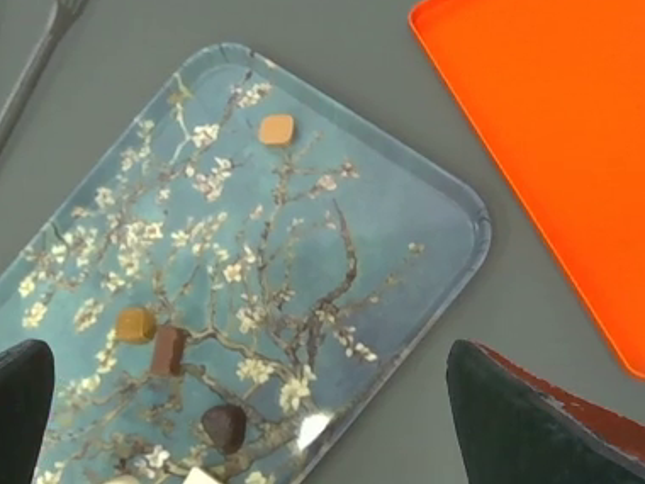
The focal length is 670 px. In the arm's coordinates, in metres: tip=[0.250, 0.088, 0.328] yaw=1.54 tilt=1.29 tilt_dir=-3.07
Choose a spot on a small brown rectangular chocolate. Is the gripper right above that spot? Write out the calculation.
Small brown rectangular chocolate: pixel (168, 350)
Spot straight below the gripper: (427, 473)
Error right in the picture: about -0.174 m
Error up in the picture: about 0.090 m
Picture right, in the arm's axes = (cos(yaw), sin(yaw)) = (cos(1.54), sin(1.54)) = (0.031, 1.000)
Picture up, in the arm's axes = (-sin(yaw), cos(yaw)) = (-1.000, 0.031)
Move = error right * picture right + error up * picture up = -0.174 * (0.031, 1.000) + 0.090 * (-1.000, 0.031) = (-0.095, -0.171) m
Target = tip + move = (0.250, 0.088) + (-0.095, -0.171) = (0.155, -0.083) m
Length of the move = sqrt((-0.095)^2 + (-0.171)^2) = 0.196 m
Lined up (within 0.02 m)? 0.196 >= 0.02, so no
